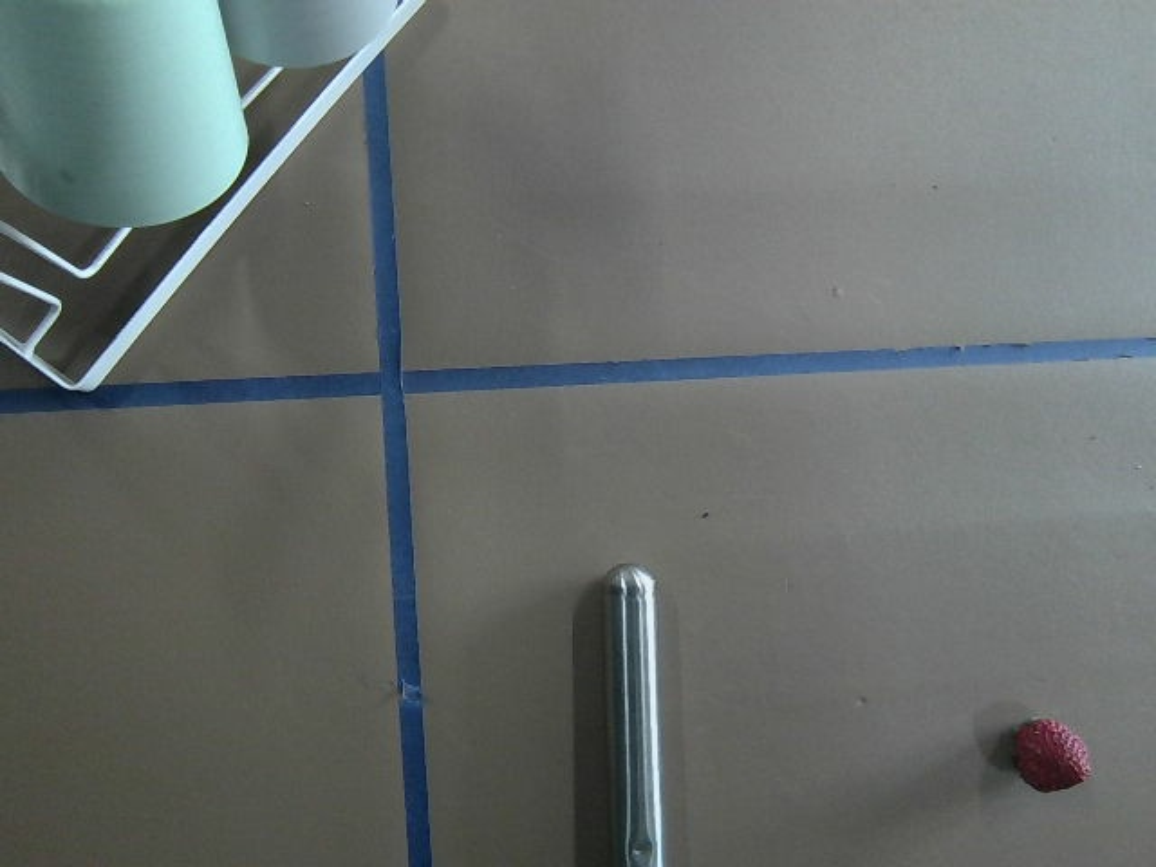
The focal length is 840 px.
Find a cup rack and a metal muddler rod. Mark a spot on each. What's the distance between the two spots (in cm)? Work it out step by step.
Cup rack: at (91, 288), depth: about 34.4 cm
Metal muddler rod: at (633, 624), depth: about 36.1 cm
Gap across the image: about 26.4 cm
Depth gap = 36.1 - 34.4 = 1.7 cm
Distance = sqrt(gap across the image^2 + depth gap^2) = sqrt(26.4^2 + 1.7^2) = 26.5 cm
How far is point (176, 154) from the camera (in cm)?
25.0
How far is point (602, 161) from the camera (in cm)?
37.7
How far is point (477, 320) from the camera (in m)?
0.369
